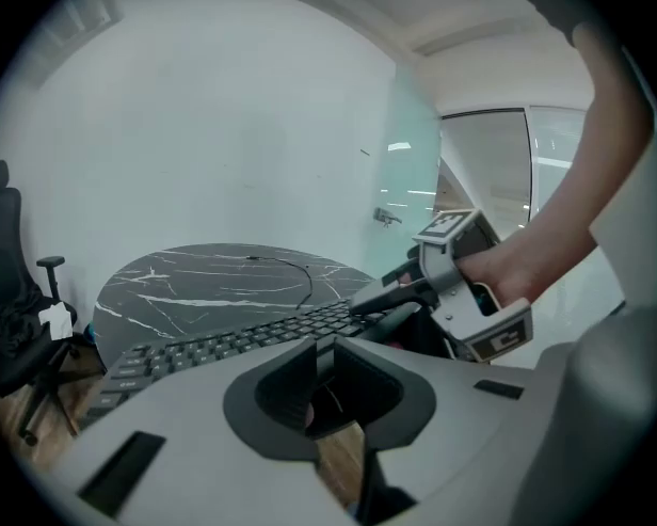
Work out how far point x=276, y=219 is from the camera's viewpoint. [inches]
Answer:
around 31.3 in
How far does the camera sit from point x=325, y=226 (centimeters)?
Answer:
around 94.6 cm
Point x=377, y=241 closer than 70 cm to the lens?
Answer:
nope
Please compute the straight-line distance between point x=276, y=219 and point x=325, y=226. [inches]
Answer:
around 11.6 in
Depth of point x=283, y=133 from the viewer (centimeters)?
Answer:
around 66.3 cm
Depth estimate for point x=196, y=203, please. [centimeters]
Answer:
around 58.0 cm
